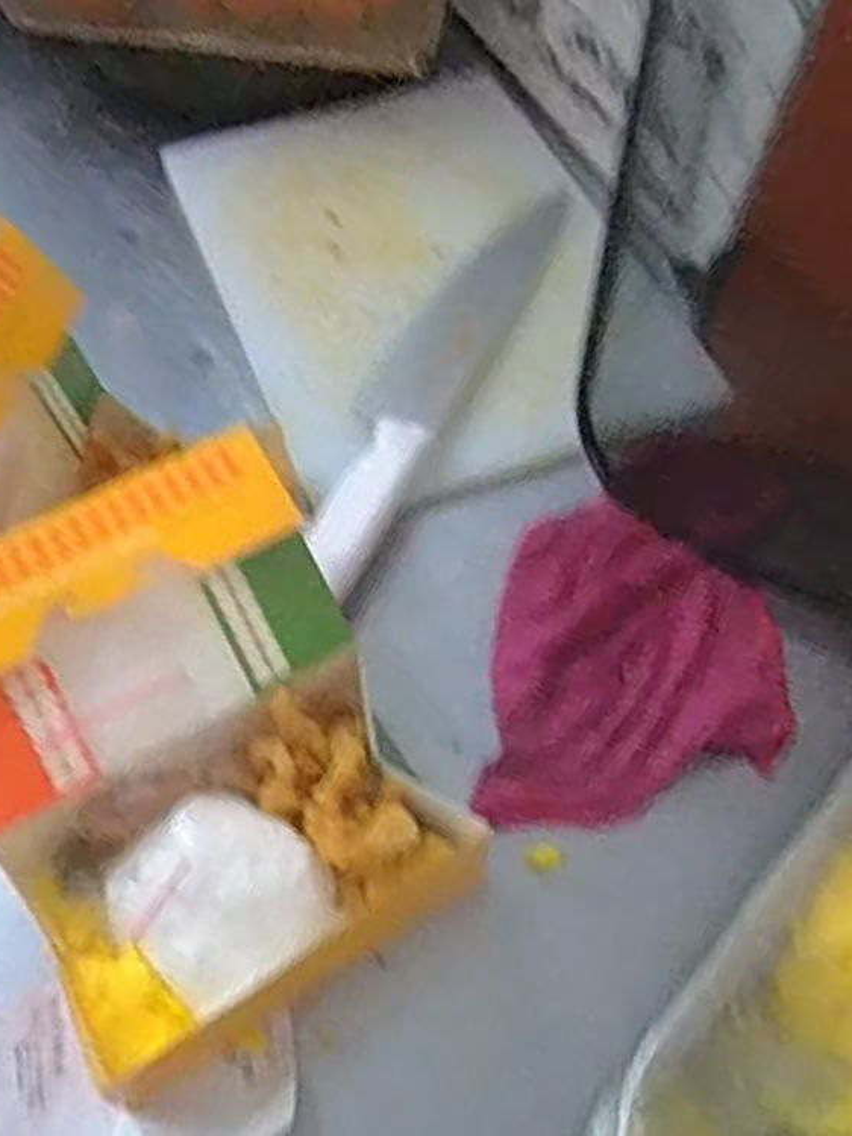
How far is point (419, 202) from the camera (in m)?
0.641
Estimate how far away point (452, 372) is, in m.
0.592
